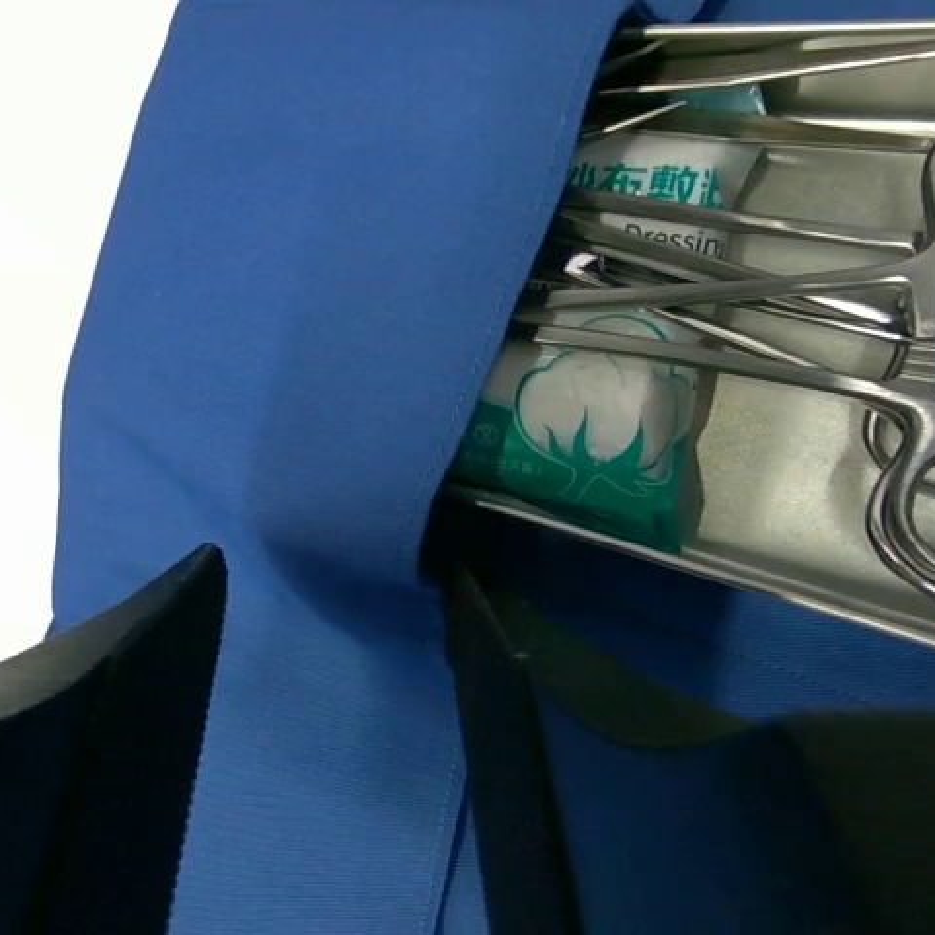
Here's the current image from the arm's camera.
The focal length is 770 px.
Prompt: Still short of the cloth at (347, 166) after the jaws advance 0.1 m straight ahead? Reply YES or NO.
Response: NO

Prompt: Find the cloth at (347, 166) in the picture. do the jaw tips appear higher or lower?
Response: lower

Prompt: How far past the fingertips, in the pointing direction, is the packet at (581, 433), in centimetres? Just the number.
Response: 0.9

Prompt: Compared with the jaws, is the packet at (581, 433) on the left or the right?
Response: right

